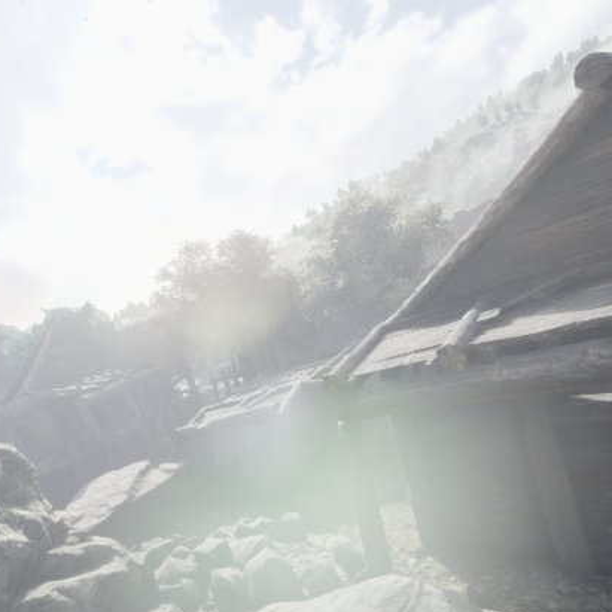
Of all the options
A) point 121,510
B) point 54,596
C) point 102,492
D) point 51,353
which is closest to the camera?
point 54,596

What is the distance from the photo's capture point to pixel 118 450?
2484cm

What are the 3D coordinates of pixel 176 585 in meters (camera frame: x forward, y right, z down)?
(8.67, -2.61, 5.67)

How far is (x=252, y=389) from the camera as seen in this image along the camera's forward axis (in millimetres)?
20412

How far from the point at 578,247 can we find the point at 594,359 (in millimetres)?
2686

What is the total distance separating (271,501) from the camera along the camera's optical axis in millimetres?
15245

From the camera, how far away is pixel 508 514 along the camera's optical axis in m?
9.32

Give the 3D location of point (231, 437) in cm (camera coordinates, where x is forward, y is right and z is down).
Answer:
(1612, -267, 470)

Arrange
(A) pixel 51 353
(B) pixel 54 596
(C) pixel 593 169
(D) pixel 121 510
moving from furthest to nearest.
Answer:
(A) pixel 51 353
(D) pixel 121 510
(C) pixel 593 169
(B) pixel 54 596

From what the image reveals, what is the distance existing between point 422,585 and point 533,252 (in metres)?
5.68

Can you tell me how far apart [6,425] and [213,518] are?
40.5 ft

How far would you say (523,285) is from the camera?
8882mm

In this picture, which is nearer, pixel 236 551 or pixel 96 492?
pixel 236 551

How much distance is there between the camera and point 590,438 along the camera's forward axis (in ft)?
27.8

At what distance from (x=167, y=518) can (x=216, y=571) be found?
7.92 m

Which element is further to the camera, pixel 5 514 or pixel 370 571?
pixel 370 571

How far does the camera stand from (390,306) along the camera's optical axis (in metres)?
26.6

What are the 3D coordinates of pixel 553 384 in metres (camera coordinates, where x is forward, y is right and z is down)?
(6.65, 3.18, 1.11)

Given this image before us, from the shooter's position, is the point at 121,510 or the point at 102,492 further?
the point at 102,492

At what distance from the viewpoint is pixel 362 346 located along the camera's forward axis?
9.73 metres

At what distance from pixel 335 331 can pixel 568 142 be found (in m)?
33.7

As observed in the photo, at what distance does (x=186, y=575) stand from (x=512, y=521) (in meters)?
6.55

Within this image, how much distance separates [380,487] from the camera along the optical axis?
14.3m
